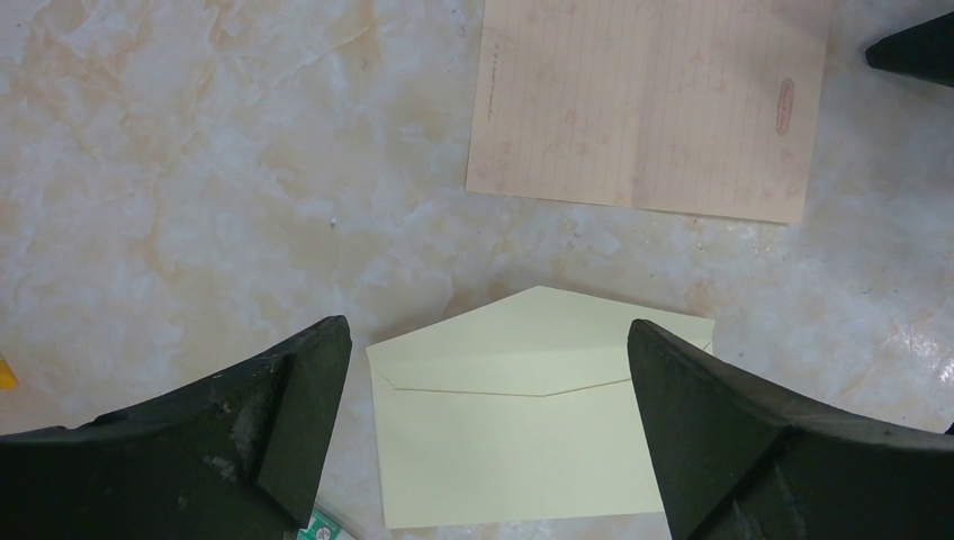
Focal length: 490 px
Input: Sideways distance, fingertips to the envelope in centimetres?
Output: right: 1.7
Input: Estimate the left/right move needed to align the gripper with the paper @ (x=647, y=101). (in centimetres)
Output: right: 10.1
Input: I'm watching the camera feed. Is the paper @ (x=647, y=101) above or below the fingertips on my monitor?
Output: above
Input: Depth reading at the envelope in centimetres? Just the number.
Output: 31.5
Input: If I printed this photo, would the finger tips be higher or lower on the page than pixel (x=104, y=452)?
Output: higher
